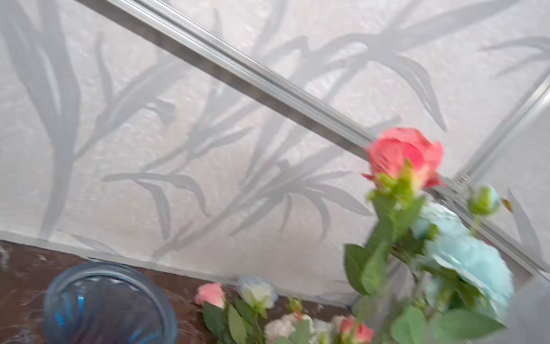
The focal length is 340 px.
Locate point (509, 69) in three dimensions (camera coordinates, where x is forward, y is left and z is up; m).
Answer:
(0.792, -0.462, 0.188)

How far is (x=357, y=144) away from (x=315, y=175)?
10.2 centimetres

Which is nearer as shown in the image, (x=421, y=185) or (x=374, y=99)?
(x=421, y=185)

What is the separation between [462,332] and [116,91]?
0.497 m

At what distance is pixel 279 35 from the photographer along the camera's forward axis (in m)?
0.564

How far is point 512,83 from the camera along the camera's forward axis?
0.815 metres

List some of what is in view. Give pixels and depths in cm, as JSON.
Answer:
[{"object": "purple vase", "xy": [109, 318], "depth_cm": 27.6}]

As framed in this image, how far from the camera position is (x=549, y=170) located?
79.8 cm

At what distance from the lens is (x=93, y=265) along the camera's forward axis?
267 mm

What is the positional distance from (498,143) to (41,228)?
962mm

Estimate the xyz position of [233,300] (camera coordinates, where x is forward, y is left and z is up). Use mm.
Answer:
(691, 88, -250)

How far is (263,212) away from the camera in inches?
28.69

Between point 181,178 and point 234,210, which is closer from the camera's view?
point 181,178

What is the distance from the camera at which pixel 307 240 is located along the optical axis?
825mm

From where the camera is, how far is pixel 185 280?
653 millimetres

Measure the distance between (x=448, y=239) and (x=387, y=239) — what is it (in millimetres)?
49

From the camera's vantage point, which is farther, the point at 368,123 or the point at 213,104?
the point at 368,123

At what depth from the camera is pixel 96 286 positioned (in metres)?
0.268
